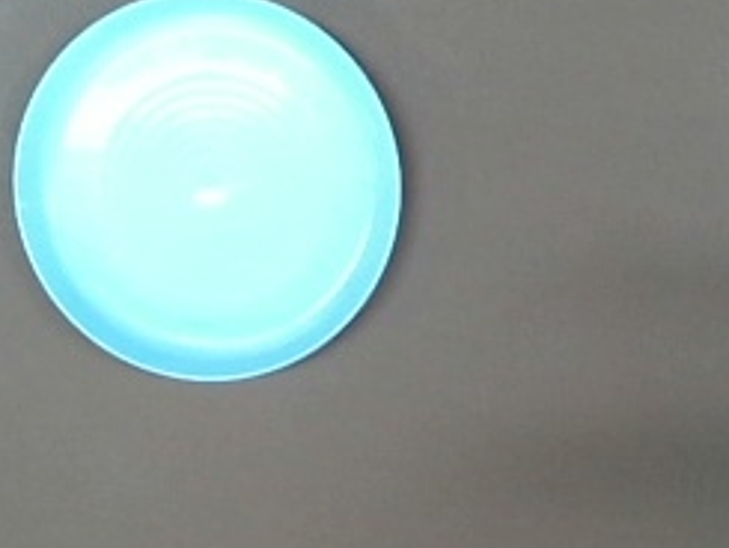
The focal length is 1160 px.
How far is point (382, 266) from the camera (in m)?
0.56
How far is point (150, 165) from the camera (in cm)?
56.2
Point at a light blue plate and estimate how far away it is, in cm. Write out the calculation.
Location: (206, 174)
Endpoints: (16, 186), (400, 186)
Span in the image = 400 - 16 = 384 px
Actual span ≈ 18.6 cm
Depth = focal length * actual span / span in the image = 1160 * 18.6 / 384 = 56.2 cm
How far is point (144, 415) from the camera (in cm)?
58.8
